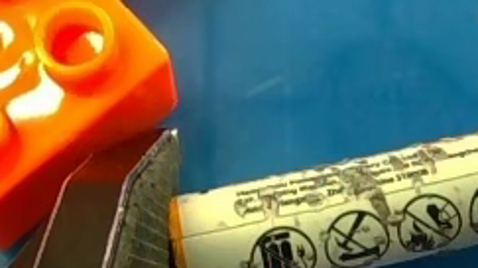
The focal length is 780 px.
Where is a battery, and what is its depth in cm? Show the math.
Pixel: (311, 225)
Edge pixels: (354, 160), (377, 264)
Span in the image = sqrt((377 - 354)^2 + (264 - 160)^2) = 107 px
True span: about 1.3 cm
Depth = focal length * true span / span in the image = 780 * 1.3 / 107 = 9.5 cm
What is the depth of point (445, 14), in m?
0.12
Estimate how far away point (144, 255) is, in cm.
8.5
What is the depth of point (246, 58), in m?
0.12
